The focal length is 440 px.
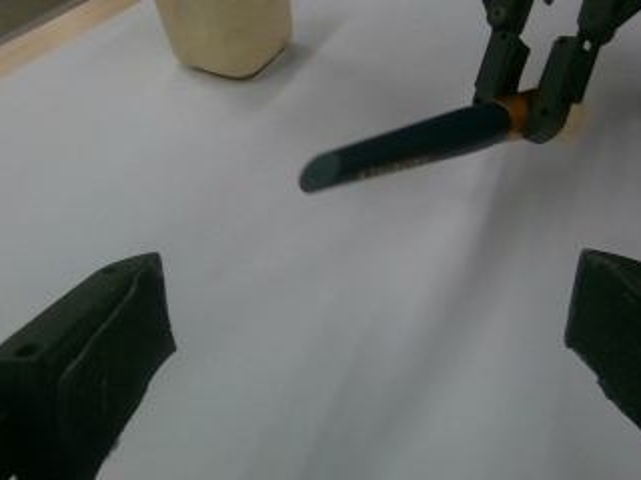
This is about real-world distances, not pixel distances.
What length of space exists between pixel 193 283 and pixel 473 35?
1.037ft

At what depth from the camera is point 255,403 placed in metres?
0.186

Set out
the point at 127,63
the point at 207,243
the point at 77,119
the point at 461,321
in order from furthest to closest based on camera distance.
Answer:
the point at 127,63, the point at 77,119, the point at 207,243, the point at 461,321

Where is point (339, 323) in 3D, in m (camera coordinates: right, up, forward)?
(0.009, -0.040, 0.208)

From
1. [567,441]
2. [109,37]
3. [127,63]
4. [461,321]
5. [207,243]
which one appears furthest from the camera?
[109,37]

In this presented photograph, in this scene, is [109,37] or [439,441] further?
[109,37]

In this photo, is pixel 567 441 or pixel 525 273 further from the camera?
pixel 525 273

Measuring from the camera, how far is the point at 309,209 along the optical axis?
0.254 metres

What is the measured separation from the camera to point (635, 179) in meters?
0.259

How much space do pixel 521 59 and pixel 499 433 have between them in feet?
0.514

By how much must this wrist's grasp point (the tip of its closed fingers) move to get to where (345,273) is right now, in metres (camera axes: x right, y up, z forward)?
(0.002, -0.010, 0.112)

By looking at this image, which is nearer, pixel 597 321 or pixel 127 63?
pixel 597 321

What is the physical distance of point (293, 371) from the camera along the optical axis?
0.194 metres

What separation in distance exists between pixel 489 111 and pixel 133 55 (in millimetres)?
325

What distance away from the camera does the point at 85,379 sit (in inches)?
2.55

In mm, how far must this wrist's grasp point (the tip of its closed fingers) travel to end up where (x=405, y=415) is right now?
97

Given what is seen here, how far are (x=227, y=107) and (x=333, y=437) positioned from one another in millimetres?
241

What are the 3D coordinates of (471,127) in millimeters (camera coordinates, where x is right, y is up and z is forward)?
(56, 42, 159)

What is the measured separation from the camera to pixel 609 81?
32.2cm

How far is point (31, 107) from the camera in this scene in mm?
333

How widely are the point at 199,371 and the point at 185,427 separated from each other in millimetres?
24

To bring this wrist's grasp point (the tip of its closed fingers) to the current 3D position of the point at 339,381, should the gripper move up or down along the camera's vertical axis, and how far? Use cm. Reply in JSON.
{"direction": "down", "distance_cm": 5.4}

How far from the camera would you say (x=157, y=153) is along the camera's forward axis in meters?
0.292

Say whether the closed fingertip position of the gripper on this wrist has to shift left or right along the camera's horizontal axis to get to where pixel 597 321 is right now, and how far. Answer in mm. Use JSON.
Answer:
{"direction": "right", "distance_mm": 44}

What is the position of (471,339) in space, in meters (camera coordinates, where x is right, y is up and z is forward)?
(0.070, -0.046, 0.200)

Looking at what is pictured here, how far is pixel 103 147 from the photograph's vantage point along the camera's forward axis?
0.979 feet

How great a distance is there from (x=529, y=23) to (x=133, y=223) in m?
0.369
